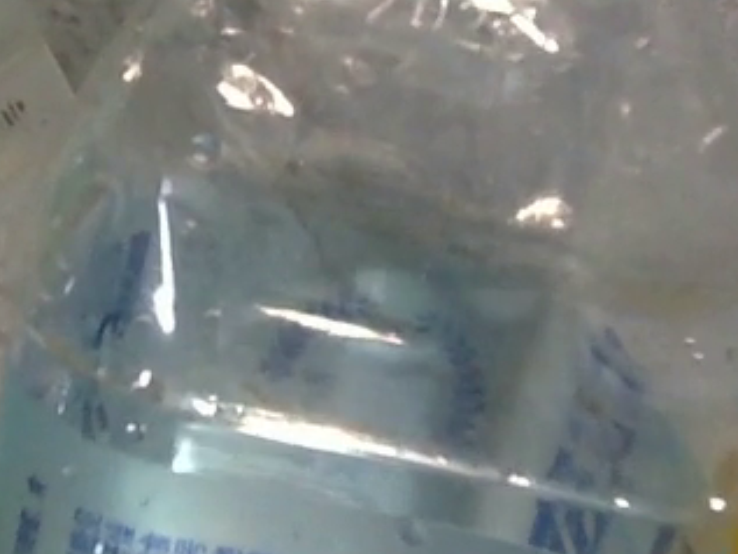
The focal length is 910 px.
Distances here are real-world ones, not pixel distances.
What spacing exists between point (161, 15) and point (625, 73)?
0.171 ft

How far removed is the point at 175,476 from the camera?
2.46 inches

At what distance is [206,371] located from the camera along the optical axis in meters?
0.064

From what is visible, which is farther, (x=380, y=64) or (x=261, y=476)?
(x=380, y=64)

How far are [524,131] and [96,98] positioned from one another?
0.156 ft

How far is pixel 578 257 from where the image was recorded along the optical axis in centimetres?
10.3

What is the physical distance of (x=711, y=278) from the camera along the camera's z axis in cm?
10.7

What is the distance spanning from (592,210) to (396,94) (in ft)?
0.085

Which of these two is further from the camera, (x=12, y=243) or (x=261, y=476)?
(x=12, y=243)

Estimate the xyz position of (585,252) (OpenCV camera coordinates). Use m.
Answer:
(0.024, -0.003, 0.103)

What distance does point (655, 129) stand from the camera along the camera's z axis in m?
0.104

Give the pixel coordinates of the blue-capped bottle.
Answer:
(401, 317)

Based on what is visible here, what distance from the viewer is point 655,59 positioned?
101 millimetres

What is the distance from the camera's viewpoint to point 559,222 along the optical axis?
0.336ft

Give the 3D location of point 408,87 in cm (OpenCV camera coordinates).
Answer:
(0.4, -2.1, 9.8)

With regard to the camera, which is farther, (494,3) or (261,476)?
(494,3)

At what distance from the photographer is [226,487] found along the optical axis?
0.062 metres

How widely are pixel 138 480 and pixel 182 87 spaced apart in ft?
0.155
